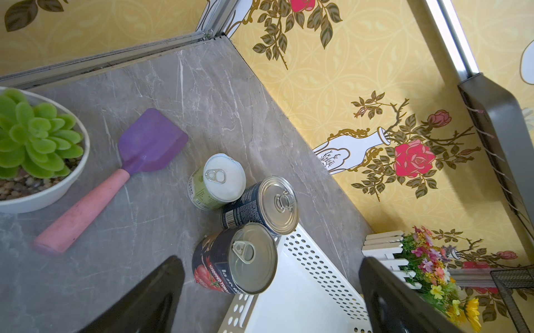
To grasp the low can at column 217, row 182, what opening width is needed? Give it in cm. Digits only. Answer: 6.9
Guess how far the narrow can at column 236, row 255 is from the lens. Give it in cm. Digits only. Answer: 21.3
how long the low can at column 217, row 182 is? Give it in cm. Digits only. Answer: 9.6
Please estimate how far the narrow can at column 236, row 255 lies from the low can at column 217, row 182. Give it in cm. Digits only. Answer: 11.0
